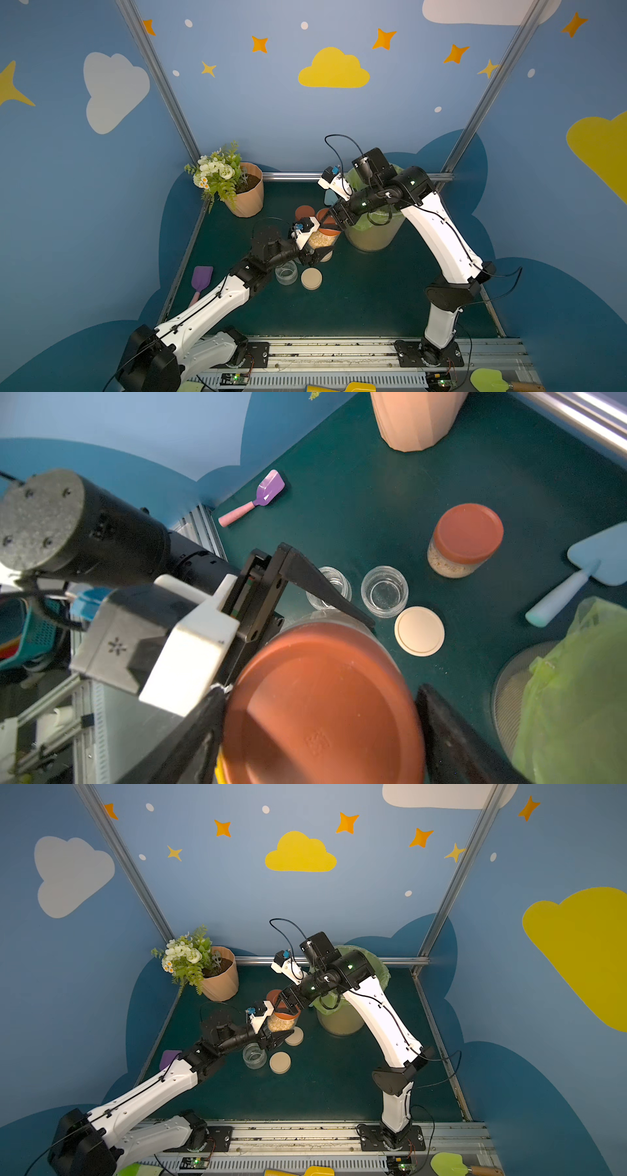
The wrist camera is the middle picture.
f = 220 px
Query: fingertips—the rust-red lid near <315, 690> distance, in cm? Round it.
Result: 2 centimeters
